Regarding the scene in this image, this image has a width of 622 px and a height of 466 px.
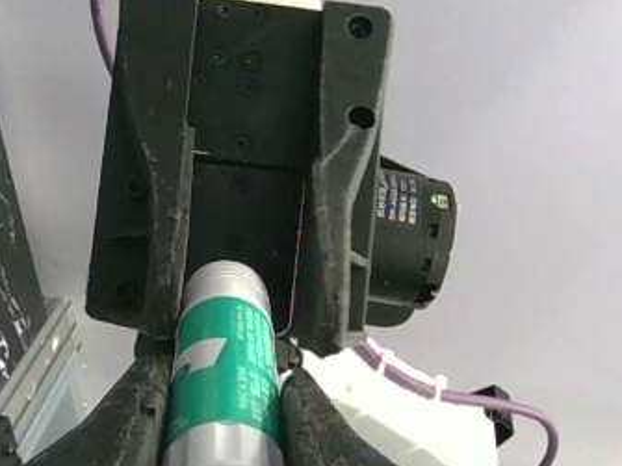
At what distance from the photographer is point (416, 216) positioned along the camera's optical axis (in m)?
0.328

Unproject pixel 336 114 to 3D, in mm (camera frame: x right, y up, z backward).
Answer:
(7, 32, -222)

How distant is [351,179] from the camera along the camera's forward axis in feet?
0.665

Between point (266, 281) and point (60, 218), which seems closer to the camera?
point (266, 281)

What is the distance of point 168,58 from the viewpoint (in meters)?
0.222

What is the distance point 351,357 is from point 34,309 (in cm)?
48.6

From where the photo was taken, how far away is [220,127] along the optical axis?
0.242 m

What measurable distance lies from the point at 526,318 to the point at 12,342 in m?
0.516

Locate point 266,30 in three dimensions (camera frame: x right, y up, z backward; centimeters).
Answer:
(-1.4, 6.1, -24.7)

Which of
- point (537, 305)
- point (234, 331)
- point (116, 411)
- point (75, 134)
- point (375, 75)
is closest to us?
point (116, 411)

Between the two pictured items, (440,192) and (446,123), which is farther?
(446,123)

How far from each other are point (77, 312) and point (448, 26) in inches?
19.73

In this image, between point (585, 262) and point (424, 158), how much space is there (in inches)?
7.57

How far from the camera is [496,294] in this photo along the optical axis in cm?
83.0

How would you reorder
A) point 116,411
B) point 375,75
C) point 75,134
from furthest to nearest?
point 75,134 → point 375,75 → point 116,411

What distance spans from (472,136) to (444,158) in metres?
0.032

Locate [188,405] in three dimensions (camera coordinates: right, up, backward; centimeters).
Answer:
(-1.9, -2.6, -12.1)

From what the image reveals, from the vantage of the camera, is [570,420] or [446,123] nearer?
[446,123]

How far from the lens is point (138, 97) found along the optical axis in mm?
212

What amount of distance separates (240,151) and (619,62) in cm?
55.9

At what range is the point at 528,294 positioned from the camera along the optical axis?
82.7 centimetres

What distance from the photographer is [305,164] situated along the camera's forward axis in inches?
9.65

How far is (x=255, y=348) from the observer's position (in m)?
0.140
